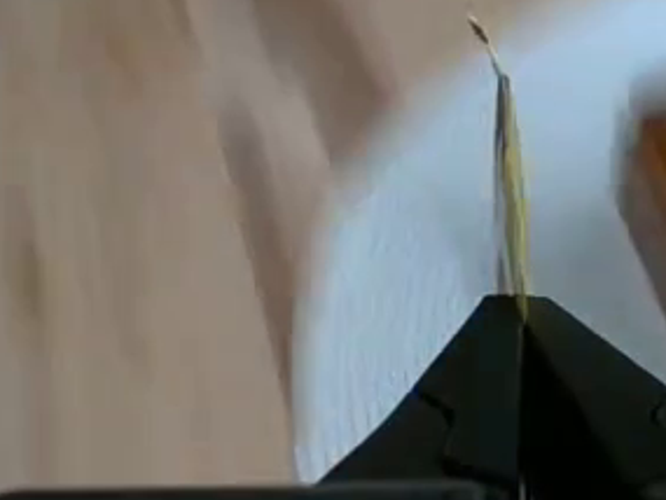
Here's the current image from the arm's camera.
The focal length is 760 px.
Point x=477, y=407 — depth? approximately 70 millimetres
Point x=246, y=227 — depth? approximately 325 millimetres
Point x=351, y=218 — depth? approximately 313 millimetres
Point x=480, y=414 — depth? approximately 69 millimetres
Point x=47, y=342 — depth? approximately 327 millimetres
